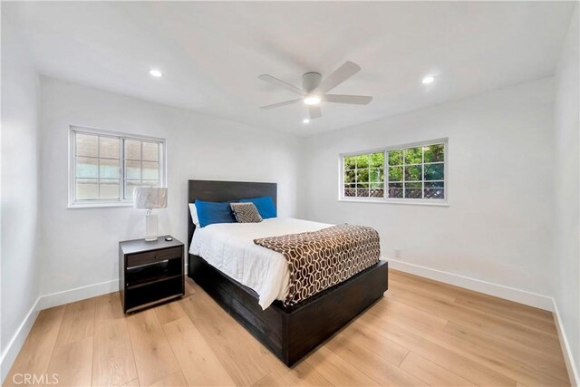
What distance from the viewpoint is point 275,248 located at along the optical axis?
5.92 feet

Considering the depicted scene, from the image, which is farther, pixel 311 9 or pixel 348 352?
pixel 348 352

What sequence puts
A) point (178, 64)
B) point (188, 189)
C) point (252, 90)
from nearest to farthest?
point (178, 64)
point (252, 90)
point (188, 189)

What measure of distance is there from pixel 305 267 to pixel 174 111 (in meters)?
2.79

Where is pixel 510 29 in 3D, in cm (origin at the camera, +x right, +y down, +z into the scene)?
(159, -118, 162)

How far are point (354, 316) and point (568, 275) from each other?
1633mm

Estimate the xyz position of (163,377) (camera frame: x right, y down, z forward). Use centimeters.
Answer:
(-84, 122, 149)

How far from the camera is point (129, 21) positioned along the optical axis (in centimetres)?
155

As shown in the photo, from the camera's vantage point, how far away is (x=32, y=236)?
2.05 m

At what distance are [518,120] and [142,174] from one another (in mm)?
4540

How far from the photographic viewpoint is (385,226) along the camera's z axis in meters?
3.61

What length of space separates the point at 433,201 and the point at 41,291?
4.70 meters

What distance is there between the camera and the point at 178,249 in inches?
98.7

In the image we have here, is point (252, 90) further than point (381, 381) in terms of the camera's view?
Yes

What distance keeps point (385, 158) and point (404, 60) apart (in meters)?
1.91

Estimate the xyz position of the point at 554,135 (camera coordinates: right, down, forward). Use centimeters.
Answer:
(261, -57, 222)

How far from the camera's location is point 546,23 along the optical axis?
1568 mm

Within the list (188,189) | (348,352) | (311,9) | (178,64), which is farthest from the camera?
(188,189)

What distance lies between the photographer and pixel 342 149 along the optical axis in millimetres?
4215

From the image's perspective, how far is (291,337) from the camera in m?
1.58

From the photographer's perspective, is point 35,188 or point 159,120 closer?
point 35,188

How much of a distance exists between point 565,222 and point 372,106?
2214 millimetres

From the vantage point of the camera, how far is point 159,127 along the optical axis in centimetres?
301
